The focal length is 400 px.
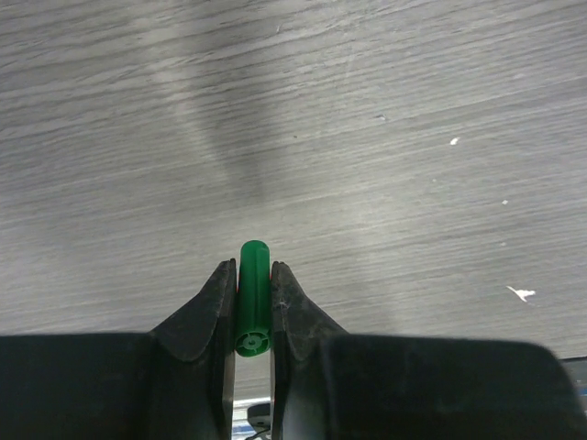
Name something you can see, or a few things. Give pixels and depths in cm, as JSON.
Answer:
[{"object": "green marker cap", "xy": [254, 290], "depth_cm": 12.9}]

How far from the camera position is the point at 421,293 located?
0.223 m

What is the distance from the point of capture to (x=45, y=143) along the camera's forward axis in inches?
5.24

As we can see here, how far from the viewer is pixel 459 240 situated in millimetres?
192

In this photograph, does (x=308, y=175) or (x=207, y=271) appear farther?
(x=207, y=271)

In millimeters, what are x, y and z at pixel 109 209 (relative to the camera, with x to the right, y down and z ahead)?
(-76, -4, 158)

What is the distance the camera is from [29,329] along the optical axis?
219 millimetres

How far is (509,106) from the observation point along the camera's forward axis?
0.142 m

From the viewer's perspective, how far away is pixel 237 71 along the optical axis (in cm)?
12.2

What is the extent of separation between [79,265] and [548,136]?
0.672 ft

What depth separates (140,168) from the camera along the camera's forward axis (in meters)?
0.145

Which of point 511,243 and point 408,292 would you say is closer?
point 511,243

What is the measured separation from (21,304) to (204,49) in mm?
178

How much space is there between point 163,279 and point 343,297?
97 mm

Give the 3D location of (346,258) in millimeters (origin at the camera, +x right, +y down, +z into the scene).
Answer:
(25, 18, 195)

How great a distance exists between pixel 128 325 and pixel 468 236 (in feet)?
0.617

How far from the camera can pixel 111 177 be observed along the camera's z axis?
14.6cm
